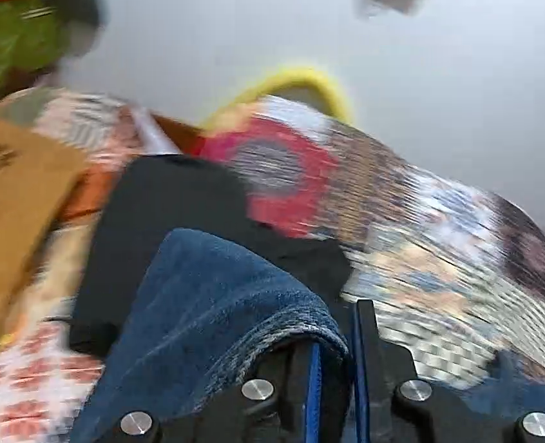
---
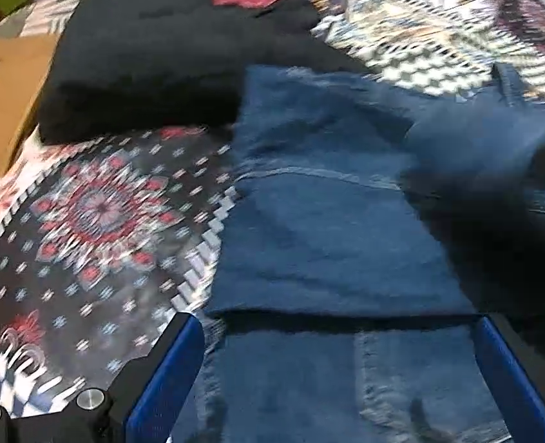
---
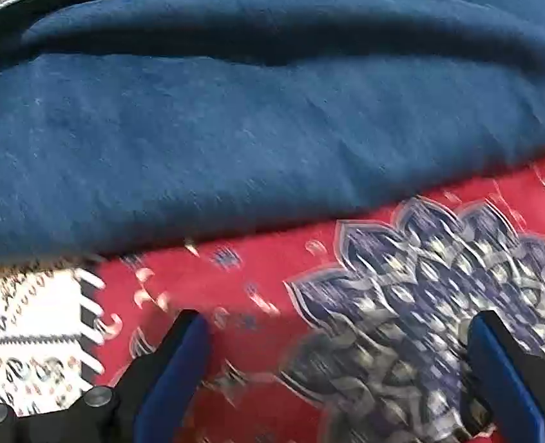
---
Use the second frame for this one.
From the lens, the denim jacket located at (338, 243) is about 22.3 cm away.
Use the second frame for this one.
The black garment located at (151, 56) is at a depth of 26.9 cm.
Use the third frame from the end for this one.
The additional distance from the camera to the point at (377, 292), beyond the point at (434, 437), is 39.1 cm.
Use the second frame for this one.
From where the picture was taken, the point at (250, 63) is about 26.8 cm away.
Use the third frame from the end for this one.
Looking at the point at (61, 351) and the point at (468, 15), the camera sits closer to the point at (61, 351).
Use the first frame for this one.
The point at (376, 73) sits 127.6 cm from the camera.
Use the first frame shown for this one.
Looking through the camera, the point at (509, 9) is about 104.5 cm away.
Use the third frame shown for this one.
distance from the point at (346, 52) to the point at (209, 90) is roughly 5.6 cm
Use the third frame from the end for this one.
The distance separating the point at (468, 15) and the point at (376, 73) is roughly 39.3 cm.
